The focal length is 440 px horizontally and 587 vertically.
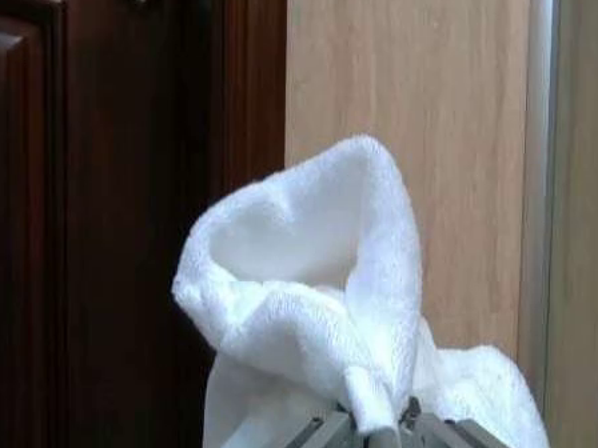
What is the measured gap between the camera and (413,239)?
20.2 centimetres

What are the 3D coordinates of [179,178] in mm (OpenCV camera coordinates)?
(-138, -39, 538)

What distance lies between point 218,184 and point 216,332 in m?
0.246

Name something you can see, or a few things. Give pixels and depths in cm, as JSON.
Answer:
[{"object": "towel", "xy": [322, 328], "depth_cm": 19.4}]

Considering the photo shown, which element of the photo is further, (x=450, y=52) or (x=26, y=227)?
(x=450, y=52)

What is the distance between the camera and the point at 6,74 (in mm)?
471

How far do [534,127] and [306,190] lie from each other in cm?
64.6

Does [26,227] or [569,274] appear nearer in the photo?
[26,227]

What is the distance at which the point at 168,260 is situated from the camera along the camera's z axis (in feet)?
1.755

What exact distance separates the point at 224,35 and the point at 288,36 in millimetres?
75

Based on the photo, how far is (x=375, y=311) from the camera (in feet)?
0.634

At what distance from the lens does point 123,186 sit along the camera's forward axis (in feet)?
1.694

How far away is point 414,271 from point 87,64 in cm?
43.3

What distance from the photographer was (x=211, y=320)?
240mm

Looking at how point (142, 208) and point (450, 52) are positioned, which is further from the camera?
point (450, 52)

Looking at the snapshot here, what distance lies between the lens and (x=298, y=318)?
202mm

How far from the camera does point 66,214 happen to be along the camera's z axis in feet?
1.616

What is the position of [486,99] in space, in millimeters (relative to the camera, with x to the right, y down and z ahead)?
(300, -151, 684)
